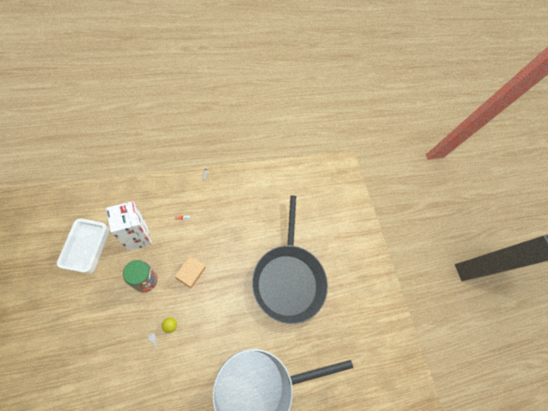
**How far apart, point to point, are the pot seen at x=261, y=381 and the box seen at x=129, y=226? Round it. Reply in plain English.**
Estimated: 57 cm.

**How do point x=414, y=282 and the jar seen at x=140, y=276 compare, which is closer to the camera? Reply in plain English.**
The jar seen at x=140, y=276 is in front.

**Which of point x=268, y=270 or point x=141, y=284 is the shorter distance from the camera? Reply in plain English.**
Point x=141, y=284 is nearer the lens.

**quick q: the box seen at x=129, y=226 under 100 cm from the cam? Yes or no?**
Yes.

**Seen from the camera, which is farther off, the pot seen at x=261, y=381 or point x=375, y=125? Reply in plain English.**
Point x=375, y=125.

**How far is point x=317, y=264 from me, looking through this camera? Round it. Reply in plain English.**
That's 106 cm.

